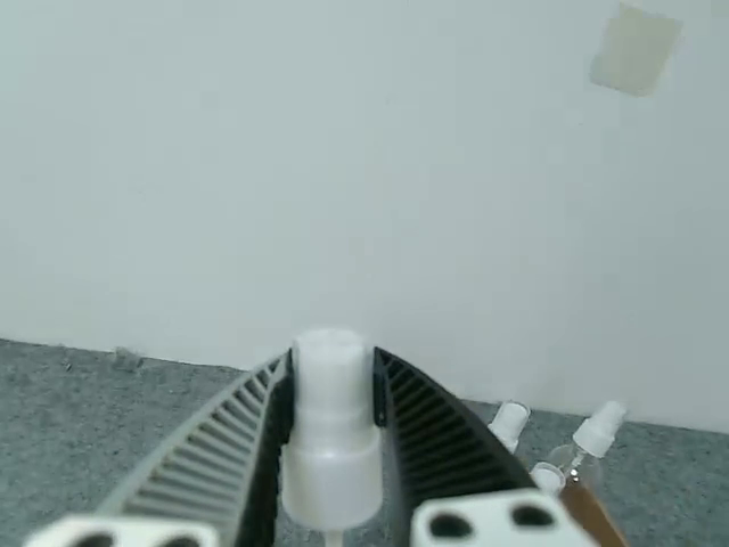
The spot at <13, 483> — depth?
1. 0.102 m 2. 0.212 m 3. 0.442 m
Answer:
3
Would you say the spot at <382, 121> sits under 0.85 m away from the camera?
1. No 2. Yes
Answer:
2
